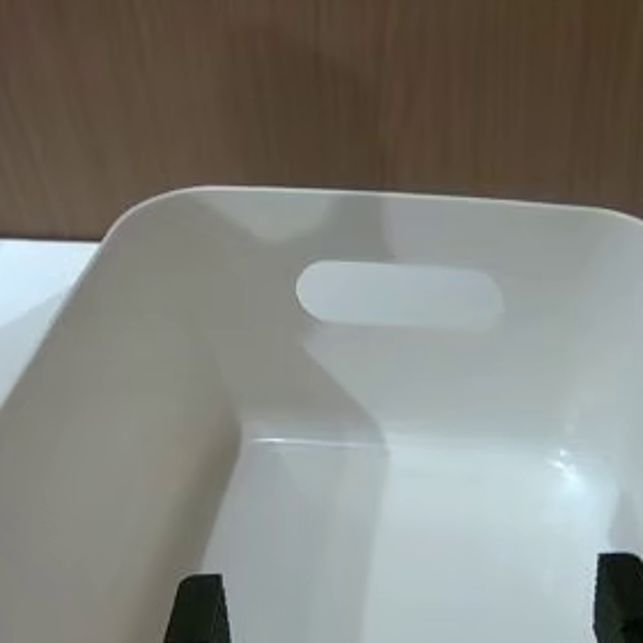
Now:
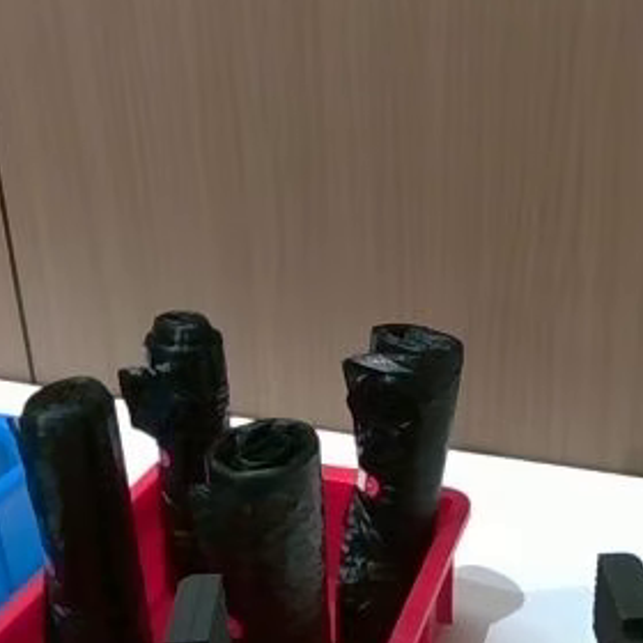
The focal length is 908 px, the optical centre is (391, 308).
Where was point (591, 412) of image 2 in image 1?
[87, 171]
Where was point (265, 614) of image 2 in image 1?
out of view
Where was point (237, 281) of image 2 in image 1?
out of view
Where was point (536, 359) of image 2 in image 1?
out of view
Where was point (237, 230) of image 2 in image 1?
out of view
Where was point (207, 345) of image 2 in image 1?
out of view
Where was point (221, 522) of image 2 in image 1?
out of view
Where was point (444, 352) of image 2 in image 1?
out of view
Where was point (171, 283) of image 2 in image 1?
out of view
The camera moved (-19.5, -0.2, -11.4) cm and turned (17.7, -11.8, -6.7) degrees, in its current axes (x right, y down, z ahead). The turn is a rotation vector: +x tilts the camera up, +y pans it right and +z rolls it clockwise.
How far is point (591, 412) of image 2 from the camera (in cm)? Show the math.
Same point in image 1: (87, 171)
Lens distortion: small
Without the rotation = (87, 171) rotated by (-17.7, 11.8, 6.7) degrees = (287, 432)
Disparity in x = 287 − 591 = -304 px
Pixels from centre = 287 − 391 = -104 px
Depth = (focal length × move right − pixels from centre × move ahead) / disparity = (908 × (-19.5) − (-104) × (-11.4)) / (-304) = (-17706 − 1185.6) / (-304) = -18891.6 / (-304) = 62.1 cm
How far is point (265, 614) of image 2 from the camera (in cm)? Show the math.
Same point in image 1: out of view, so can't triangulate
Depth ≈ 34.4 cm
